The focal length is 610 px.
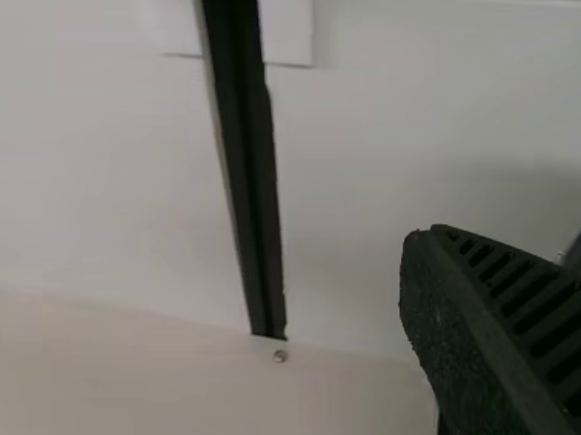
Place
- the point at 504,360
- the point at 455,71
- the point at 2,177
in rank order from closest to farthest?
the point at 504,360 < the point at 455,71 < the point at 2,177

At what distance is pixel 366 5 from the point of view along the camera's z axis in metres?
0.332

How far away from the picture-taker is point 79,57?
1.330 feet

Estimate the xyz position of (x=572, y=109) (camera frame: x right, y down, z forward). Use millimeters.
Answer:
(160, -61, 355)

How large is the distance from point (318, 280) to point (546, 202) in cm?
20.5

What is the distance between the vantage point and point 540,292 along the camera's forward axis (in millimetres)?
91

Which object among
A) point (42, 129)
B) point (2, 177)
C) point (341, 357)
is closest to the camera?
point (42, 129)

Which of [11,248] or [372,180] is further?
[11,248]

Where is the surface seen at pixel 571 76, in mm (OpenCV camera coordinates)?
(152, -77, 338)

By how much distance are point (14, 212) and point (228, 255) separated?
0.220 m

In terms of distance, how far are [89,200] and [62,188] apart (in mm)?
27

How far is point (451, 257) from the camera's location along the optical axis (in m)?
0.102

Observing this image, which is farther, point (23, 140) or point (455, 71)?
point (23, 140)

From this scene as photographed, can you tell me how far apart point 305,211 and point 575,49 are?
21.9 cm

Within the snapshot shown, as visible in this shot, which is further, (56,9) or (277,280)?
(277,280)

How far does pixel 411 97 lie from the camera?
1.219 ft

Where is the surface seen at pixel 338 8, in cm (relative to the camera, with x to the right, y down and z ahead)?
(2.7, -11.6, 33.6)

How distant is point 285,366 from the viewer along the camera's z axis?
620 millimetres

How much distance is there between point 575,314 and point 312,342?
55.2cm

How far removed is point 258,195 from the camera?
1.551 feet

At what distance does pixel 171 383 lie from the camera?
609 mm

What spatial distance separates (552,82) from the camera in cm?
34.4

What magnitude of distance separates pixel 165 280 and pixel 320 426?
206 millimetres
